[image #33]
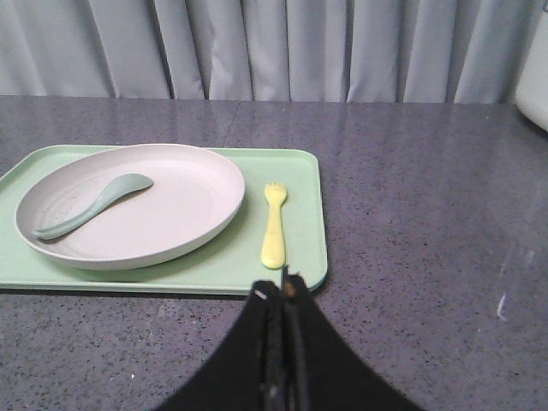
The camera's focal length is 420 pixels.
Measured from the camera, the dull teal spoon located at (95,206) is 44.4 centimetres away.
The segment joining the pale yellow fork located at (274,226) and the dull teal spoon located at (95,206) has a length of 18.9 centimetres.
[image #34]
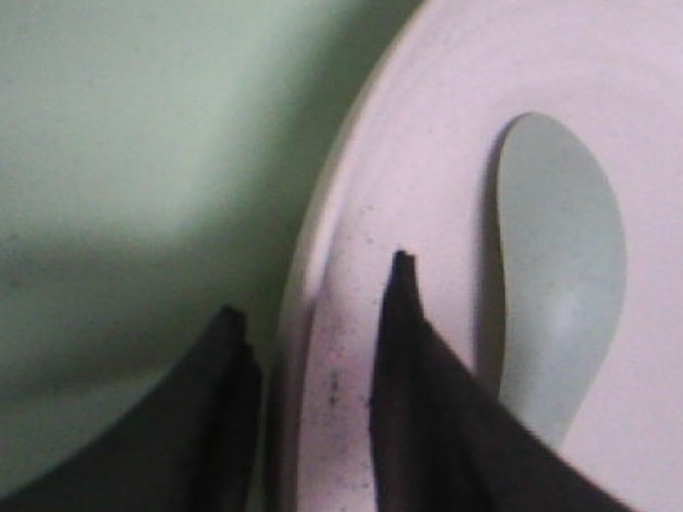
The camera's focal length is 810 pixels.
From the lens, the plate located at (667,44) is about 21.0 centimetres away.
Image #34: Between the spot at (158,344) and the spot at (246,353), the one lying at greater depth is the spot at (158,344).
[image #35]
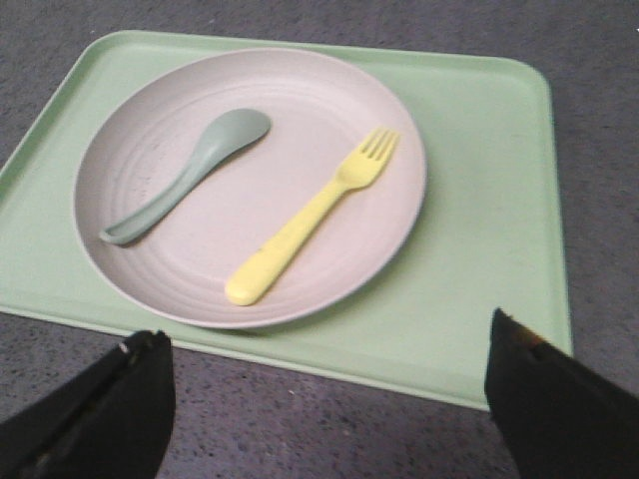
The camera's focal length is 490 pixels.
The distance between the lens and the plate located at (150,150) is 36.1 centimetres.
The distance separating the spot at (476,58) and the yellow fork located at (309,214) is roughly 19.3 centimetres.
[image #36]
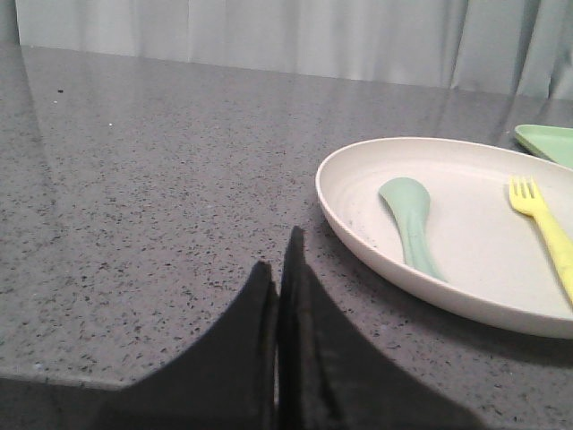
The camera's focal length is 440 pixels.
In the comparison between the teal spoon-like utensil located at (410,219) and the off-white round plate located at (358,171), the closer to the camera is the teal spoon-like utensil.
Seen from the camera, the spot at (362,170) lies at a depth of 35.5 centimetres.
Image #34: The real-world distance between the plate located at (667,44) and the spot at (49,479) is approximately 18.9 centimetres.
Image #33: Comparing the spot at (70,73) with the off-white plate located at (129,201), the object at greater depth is the spot at (70,73).
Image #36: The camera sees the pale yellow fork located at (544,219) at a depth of 30.7 centimetres.
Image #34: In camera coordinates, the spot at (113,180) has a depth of 13.4 centimetres.
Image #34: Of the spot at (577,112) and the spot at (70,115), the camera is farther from the spot at (577,112).
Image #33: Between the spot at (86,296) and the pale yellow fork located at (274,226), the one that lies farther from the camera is the pale yellow fork located at (274,226).
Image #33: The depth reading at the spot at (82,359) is 30.3 centimetres.
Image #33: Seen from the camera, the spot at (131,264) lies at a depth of 35.0 centimetres.
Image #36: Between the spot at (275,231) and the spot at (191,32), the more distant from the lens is the spot at (191,32).
